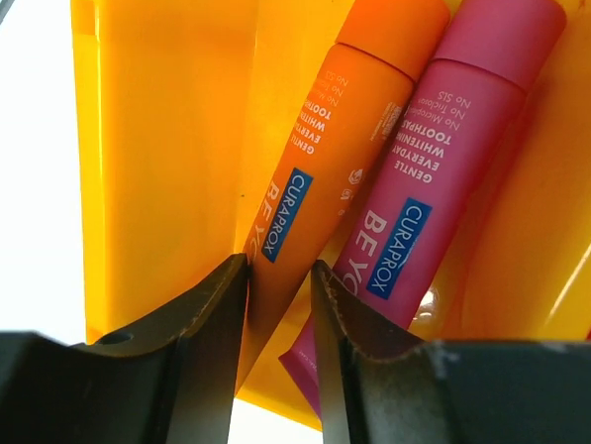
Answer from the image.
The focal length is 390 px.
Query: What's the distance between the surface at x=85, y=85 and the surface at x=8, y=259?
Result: 21.5 centimeters
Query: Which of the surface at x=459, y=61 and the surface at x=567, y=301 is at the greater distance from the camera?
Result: the surface at x=459, y=61
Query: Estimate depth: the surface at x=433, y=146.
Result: 11.1 centimeters
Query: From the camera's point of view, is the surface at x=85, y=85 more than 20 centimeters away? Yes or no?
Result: no
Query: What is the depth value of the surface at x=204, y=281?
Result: 11.3 centimeters
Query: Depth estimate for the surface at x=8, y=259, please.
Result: 24.8 centimeters
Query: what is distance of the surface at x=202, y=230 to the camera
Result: 15.2 centimeters
